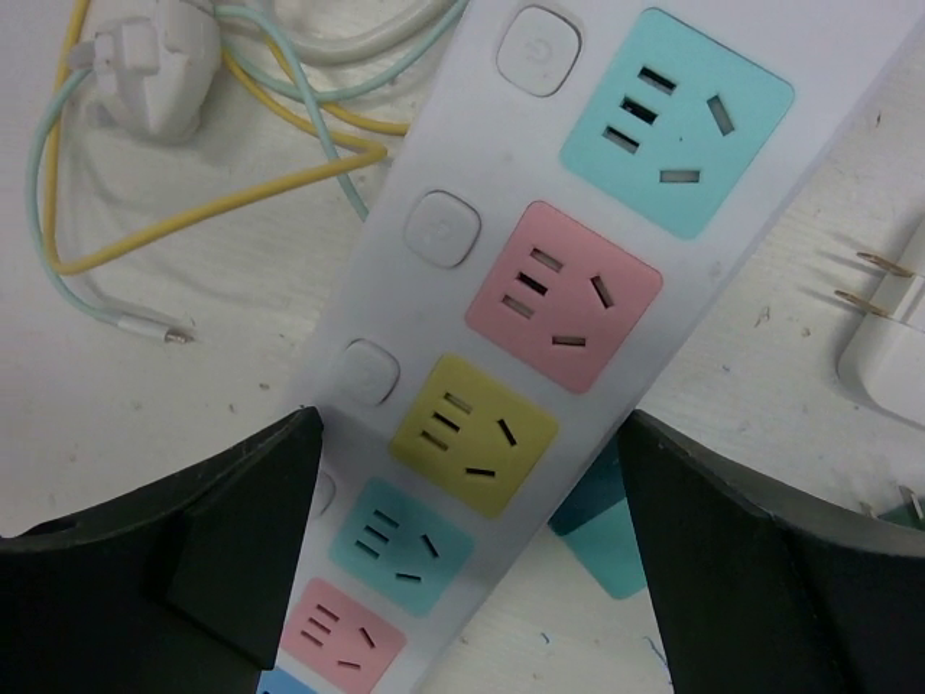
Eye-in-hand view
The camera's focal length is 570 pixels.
> Turned a quarter turn counterclockwise, would the white power strip sit above the plug in the picture?
(A) no
(B) yes
A
> Which side edge, right or left, could the plug reach with the shorter sideways trip?
(A) right
(B) left
A
> If y coordinates were measured upward from the bottom edge of the photo, which of the plug or the white power strip would have the smaller y?
(A) the white power strip
(B) the plug
B
